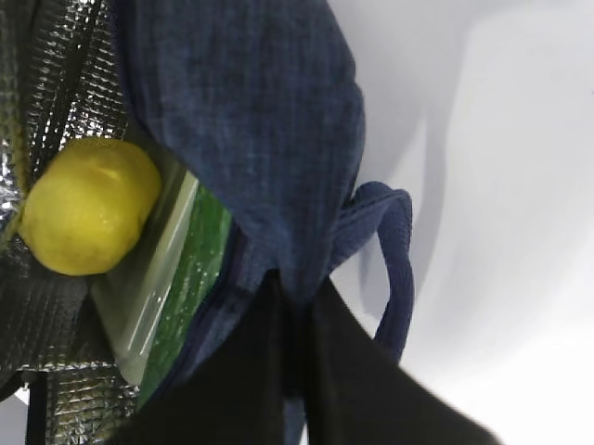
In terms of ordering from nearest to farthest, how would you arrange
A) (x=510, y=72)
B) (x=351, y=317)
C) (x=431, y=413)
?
1. (x=431, y=413)
2. (x=351, y=317)
3. (x=510, y=72)

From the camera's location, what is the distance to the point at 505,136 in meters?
0.211

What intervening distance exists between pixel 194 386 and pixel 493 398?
208 millimetres

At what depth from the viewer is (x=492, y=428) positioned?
23.3 cm

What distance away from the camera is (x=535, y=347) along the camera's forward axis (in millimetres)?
218

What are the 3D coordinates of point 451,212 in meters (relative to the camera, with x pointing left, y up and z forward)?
(-0.076, -0.004, 0.226)

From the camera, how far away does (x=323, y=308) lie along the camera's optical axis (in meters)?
0.095

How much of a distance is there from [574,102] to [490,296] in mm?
96

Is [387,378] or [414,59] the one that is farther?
[414,59]

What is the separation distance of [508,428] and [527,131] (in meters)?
0.147

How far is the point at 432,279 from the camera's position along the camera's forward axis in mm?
235

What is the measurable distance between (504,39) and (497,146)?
47 mm

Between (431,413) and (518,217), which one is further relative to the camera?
(518,217)

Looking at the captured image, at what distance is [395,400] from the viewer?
6.5 cm

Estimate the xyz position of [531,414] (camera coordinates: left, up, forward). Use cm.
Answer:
(-11.3, -10.2, 22.3)

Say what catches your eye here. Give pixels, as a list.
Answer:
- bag [251,120]
- cucumber [200,269]
- lemon [89,205]
- lunch box [153,278]

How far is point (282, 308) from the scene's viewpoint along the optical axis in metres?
0.096

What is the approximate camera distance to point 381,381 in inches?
2.80
